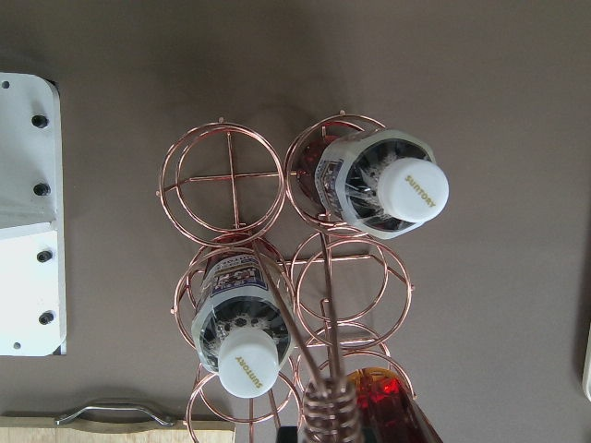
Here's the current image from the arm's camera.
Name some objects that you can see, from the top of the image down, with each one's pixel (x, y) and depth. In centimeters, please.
- plastic bottle with white cap: [385, 184]; 20.8 cm
- white metal plate: [32, 294]; 40.1 cm
- plastic bottle with white cap: [239, 332]; 22.9 cm
- copper wire bottle rack: [314, 377]; 17.0 cm

